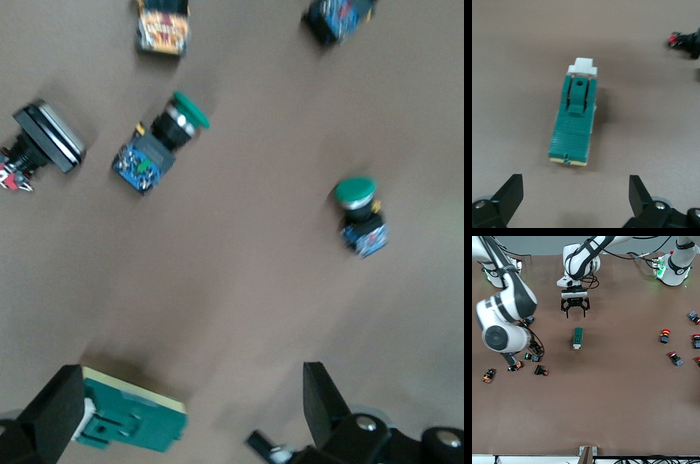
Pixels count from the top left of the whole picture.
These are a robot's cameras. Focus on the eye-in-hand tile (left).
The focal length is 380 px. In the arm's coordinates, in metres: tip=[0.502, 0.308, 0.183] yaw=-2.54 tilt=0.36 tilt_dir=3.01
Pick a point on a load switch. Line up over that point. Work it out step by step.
Load switch: at (130, 418)
Spot straight below the gripper: (145, 230)
Gap right in the picture ~ -0.030 m
Gap up in the picture ~ -0.175 m
Picture right, in the arm's axes = (cos(yaw), sin(yaw)) = (cos(-2.54), sin(-2.54)) = (-0.824, -0.566)
Picture up, in the arm's axes = (-sin(yaw), cos(yaw)) = (0.566, -0.824)
Move = gap right * picture right + gap up * picture up = -0.030 * (-0.824, -0.566) + (-0.175) * (0.566, -0.824) = (-0.074, 0.161) m
New position = tip + move = (0.502, 0.308) + (-0.074, 0.161) = (0.428, 0.469) m
Distance to move = sqrt((-0.074)**2 + 0.161**2) = 0.177 m
Lined up before moving (within 0.02 m)? 0.177 >= 0.02, so no
